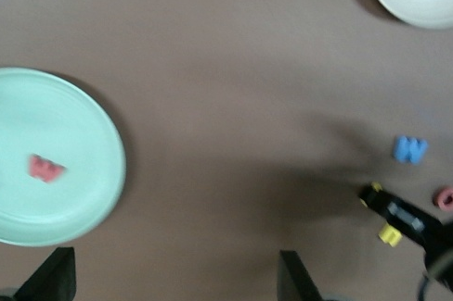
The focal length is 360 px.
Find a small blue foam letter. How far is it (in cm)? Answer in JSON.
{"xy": [410, 148], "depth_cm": 45.7}
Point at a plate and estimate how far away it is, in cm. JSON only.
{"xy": [22, 153], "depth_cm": 39.4}
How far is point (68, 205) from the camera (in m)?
0.417
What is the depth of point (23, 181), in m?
0.404
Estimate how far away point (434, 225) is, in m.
0.341
